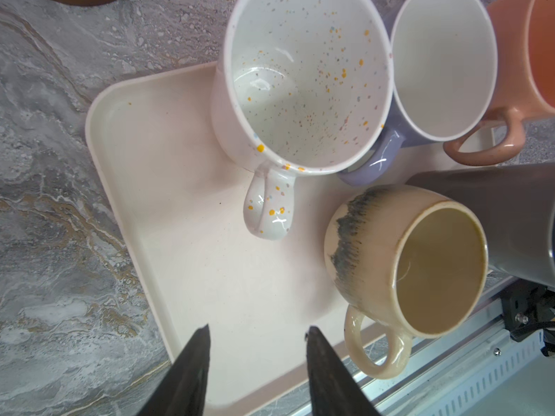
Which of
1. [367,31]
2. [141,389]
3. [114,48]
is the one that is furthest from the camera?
[141,389]

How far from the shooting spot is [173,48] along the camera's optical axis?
0.174 metres

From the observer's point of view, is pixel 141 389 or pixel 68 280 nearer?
pixel 68 280

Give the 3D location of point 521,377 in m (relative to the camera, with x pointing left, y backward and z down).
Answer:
(-0.333, -0.359, 0.219)

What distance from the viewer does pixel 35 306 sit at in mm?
157

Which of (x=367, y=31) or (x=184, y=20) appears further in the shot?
(x=184, y=20)

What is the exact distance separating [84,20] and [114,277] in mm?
175

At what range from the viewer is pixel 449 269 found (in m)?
0.191

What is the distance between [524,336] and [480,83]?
34.6 cm

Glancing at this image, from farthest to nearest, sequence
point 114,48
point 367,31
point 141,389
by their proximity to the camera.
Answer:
point 141,389, point 114,48, point 367,31

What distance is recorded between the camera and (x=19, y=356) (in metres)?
0.157

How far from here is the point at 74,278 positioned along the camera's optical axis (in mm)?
165

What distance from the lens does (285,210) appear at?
4.80 inches

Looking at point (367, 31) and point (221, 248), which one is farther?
point (221, 248)

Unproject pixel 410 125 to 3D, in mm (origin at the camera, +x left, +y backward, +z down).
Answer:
(-77, -145, -45)

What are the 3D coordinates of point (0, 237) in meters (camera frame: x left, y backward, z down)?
(0.190, -0.147, 0.019)

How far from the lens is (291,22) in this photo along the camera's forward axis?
13.7 centimetres

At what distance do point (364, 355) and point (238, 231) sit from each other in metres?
0.134

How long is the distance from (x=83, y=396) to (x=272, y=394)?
15.4 cm

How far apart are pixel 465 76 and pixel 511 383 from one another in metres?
0.402

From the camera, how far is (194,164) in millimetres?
184

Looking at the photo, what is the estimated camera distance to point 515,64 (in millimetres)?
166

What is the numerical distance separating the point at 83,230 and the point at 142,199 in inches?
1.84
